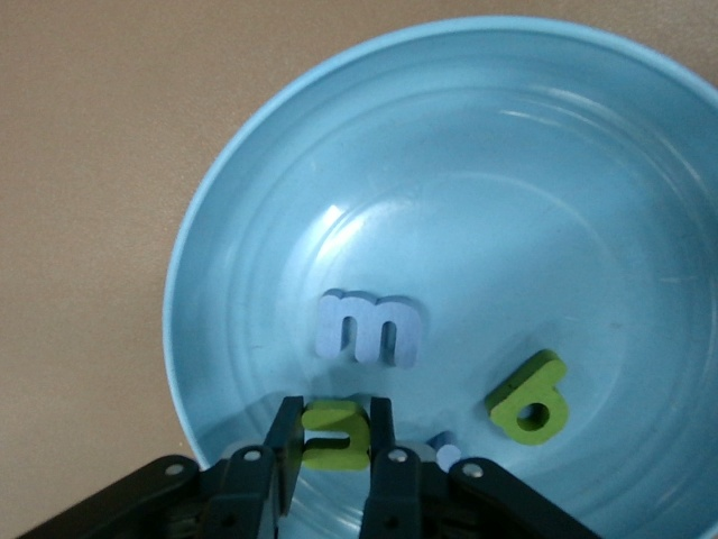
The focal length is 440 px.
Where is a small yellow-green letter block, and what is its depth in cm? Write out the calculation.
Location: (527, 407)
Edges: (512, 374), (561, 429)
Apparent size = √((561 - 512)² + (429 - 374)²) = 74 px
Physical size ≈ 2.6 cm
Distance = focal length × physical size / apparent size = 440 × 2.6 / 74 = 15.5 cm
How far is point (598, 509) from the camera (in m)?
0.162
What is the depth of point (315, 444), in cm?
15.4
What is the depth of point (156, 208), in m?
0.162
